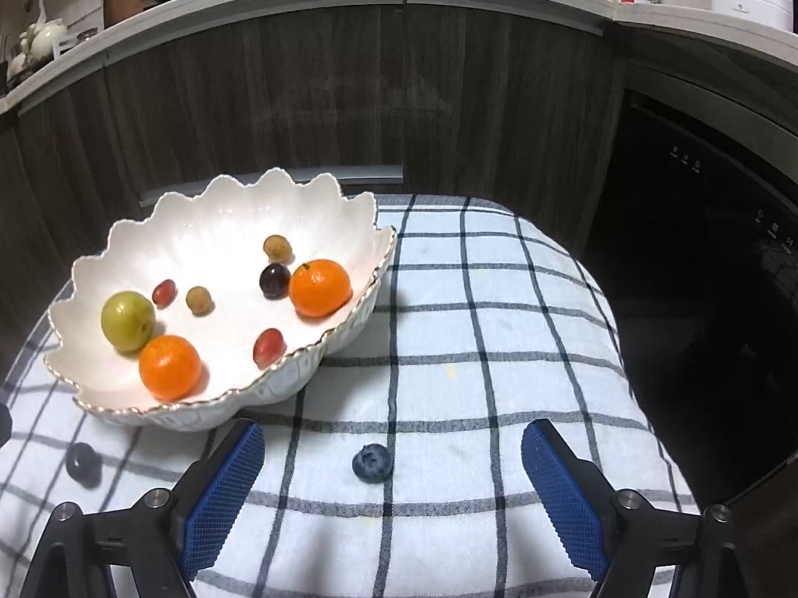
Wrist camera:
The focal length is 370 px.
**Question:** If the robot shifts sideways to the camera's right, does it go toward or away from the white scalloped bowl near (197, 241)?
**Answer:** away from

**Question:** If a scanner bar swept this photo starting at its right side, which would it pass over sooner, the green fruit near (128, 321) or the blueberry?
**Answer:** the blueberry

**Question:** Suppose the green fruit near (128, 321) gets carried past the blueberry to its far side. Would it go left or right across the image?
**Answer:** right

